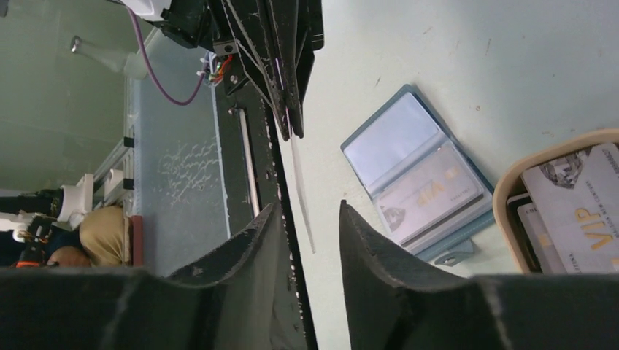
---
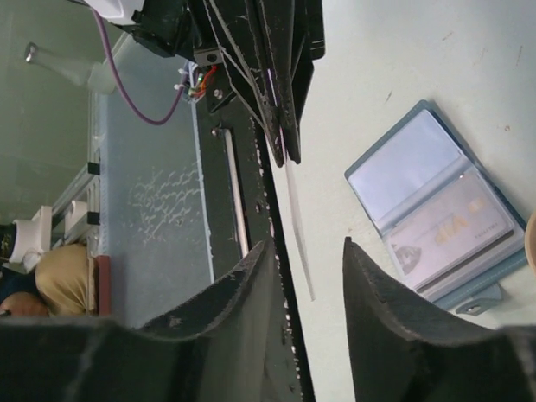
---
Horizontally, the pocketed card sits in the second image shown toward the right.
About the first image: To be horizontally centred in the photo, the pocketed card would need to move left.
